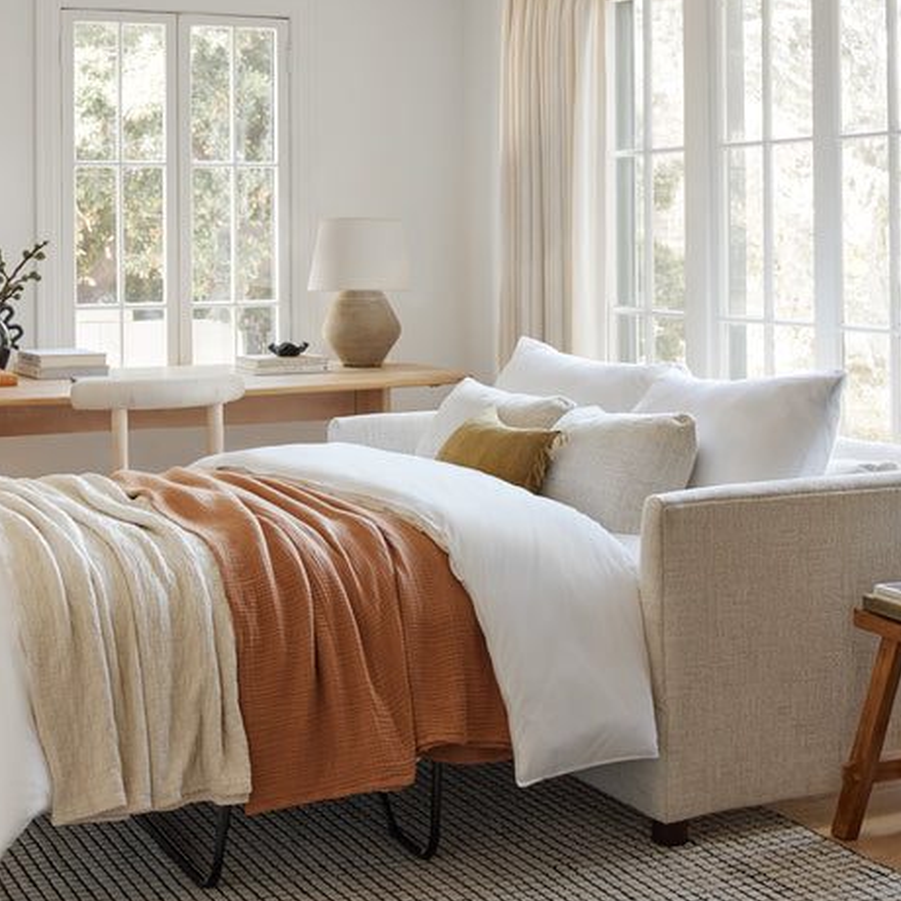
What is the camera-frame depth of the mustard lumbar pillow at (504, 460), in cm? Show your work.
Edge pixels: (450, 433), (549, 466)
Real size across the view ≈ 27.3 cm
Apparent size = √((549 - 450)² + (466 - 433)²) = 104 px
Focal length ≈ 1700 px
Depth = focal length × real size / apparent size = 1700 × 27.3 / 104 = 446.2 cm
